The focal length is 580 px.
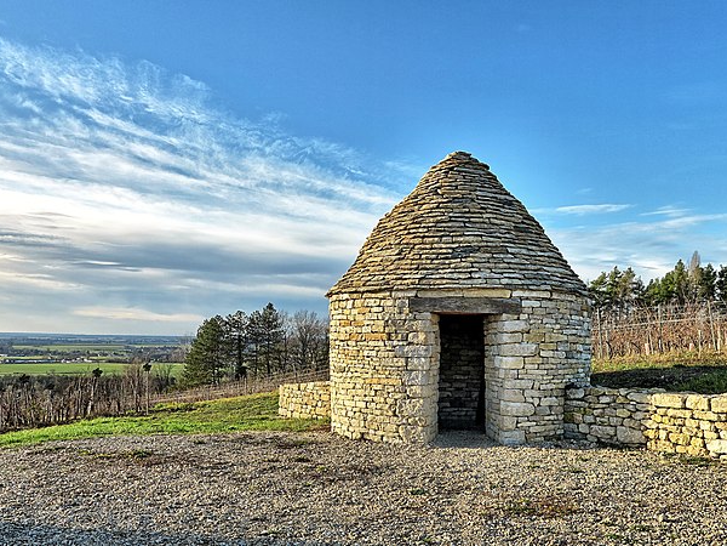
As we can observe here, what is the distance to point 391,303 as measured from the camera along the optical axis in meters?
11.2

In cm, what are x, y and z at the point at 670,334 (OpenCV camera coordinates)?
(1212, 242, 2269)

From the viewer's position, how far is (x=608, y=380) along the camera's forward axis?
13962mm

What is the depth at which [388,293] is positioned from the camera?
37.0 feet

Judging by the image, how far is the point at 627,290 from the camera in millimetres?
41705

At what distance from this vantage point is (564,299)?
11.2 meters

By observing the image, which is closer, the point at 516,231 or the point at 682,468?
the point at 682,468

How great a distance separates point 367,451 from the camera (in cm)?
1054

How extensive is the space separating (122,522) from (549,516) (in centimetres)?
510

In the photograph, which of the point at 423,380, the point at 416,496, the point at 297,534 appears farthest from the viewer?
the point at 423,380

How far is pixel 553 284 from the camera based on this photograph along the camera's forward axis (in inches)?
437

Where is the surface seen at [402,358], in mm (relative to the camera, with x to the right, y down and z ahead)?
(761, 1646, 11084)

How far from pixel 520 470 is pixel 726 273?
37.6 metres

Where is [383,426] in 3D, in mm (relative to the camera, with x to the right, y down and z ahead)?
(394, 3002, 11272)

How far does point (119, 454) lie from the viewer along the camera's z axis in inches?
424

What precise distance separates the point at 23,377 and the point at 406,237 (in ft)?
90.3

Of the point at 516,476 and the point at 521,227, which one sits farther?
the point at 521,227

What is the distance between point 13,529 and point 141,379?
28334mm

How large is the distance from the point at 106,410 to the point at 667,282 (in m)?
35.4

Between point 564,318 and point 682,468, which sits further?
point 564,318

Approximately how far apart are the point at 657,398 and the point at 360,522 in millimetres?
6059

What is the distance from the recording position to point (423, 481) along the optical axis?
8521mm

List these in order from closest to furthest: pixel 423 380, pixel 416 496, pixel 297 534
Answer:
pixel 297 534 → pixel 416 496 → pixel 423 380
